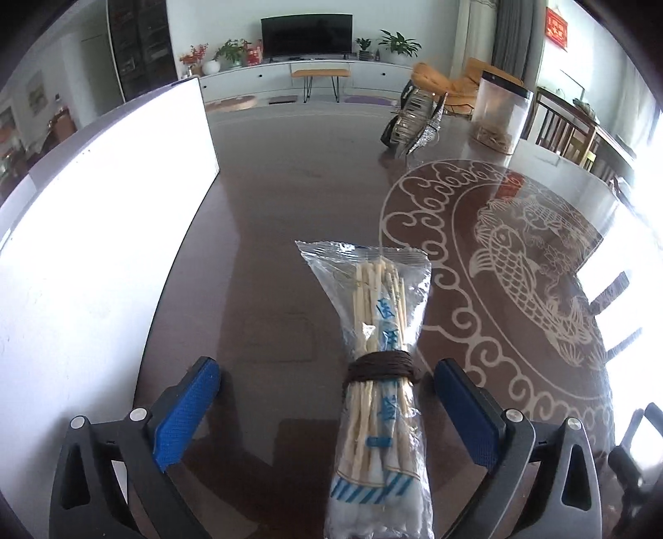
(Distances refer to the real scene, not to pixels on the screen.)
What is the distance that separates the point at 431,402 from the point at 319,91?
9.204ft

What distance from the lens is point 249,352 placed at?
0.444 feet

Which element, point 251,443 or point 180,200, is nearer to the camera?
point 251,443

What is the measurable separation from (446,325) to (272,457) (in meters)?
0.12

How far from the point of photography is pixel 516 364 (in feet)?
0.41

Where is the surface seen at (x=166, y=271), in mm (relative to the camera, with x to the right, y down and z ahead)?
(-116, -13, 160)

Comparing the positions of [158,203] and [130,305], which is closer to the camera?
[130,305]

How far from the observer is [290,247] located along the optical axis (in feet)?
0.58

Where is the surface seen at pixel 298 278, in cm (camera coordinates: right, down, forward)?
(-1.7, -0.6, 16.2)

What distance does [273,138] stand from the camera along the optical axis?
28.9 cm

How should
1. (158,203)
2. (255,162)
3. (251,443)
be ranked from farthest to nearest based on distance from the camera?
(255,162) → (158,203) → (251,443)

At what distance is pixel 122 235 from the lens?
107mm

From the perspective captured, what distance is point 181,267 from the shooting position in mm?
170

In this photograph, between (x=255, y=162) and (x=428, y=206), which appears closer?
(x=428, y=206)

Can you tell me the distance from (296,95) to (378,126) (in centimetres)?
248.2

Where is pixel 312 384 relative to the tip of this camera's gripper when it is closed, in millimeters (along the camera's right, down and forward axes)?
(-6, 14, -5)

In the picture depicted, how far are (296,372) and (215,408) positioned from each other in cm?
4.9

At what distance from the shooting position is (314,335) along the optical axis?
0.14m

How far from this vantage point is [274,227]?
0.19 meters

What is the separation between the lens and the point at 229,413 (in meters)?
0.12

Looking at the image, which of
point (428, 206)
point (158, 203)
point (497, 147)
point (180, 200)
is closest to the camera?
point (158, 203)

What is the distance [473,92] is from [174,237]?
80.93 inches

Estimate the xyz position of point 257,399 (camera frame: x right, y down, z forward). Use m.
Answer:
(-0.035, 0.057, 0.121)

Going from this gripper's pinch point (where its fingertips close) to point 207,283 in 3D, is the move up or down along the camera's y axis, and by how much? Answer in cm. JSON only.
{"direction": "up", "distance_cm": 3.8}

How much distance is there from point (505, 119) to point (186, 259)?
0.46m

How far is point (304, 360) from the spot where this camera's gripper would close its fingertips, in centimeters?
1.2

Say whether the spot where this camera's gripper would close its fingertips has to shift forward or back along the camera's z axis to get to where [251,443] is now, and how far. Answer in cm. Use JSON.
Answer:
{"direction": "back", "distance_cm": 2.3}
